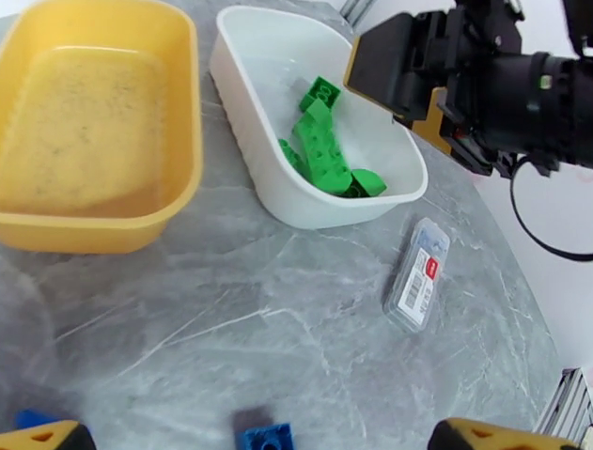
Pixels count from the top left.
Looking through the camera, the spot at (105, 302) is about 23 cm away.
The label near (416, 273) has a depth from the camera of 35 cm.
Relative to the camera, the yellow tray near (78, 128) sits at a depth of 28 cm.
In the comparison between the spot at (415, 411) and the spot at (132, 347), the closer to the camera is the spot at (132, 347).
